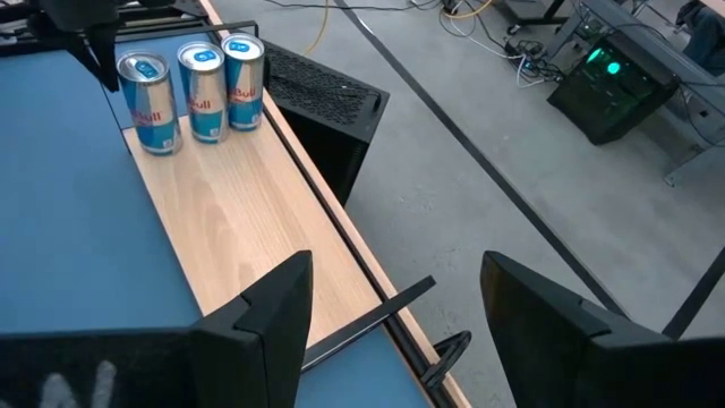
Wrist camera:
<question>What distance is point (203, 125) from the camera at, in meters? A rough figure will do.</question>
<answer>In this image, the depth of point (203, 125) is roughly 0.50 meters.</answer>
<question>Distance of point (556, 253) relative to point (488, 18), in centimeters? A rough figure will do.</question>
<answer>The distance separating point (488, 18) and point (556, 253) is roughly 203 centimeters.</answer>
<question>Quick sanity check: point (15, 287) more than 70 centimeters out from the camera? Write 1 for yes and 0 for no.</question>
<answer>0</answer>
